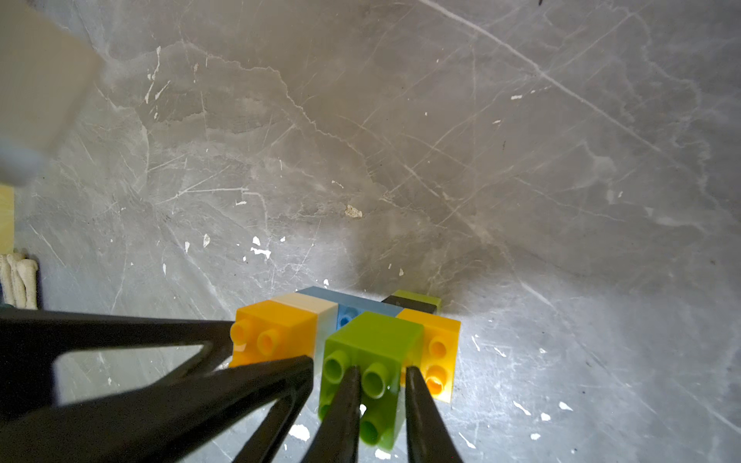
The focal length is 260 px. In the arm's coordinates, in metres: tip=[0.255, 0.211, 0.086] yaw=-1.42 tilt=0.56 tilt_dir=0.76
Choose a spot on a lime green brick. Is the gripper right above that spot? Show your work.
Lime green brick: pixel (376, 343)
Where the gripper would land: (382, 379)
Error right in the picture ≈ -0.001 m
Error up in the picture ≈ 0.014 m
Picture right, in the arm's axes = (cos(yaw), sin(yaw)) = (cos(-1.42), sin(-1.42)) = (0.150, -0.989)
Picture up, in the arm's axes = (-sin(yaw), cos(yaw)) = (0.989, 0.150)
Move = error right · picture right + error up · picture up = -0.001 · (0.150, -0.989) + 0.014 · (0.989, 0.150) = (0.014, 0.003) m
Target = tip + move = (0.255, 0.211) + (0.014, 0.003) = (0.269, 0.214) m
Distance to move = √(0.014² + 0.003²) = 0.014 m
Lined up (within 0.02 m)? 0.014 < 0.02, so yes
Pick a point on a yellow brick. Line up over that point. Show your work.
Yellow brick: pixel (274, 330)
Where the gripper would land: (382, 379)
Error right in the picture ≈ -0.042 m
Error up in the picture ≈ 0.015 m
Picture right, in the arm's axes = (cos(yaw), sin(yaw)) = (cos(-1.42), sin(-1.42)) = (0.150, -0.989)
Picture up, in the arm's axes = (-sin(yaw), cos(yaw)) = (0.989, 0.150)
Move = error right · picture right + error up · picture up = -0.042 · (0.150, -0.989) + 0.015 · (0.989, 0.150) = (0.009, 0.044) m
Target = tip + move = (0.255, 0.211) + (0.009, 0.044) = (0.264, 0.255) m
Distance to move = √(0.009² + 0.044²) = 0.045 m
Already lined up (within 0.02 m)? 0.045 ≥ 0.02, so no
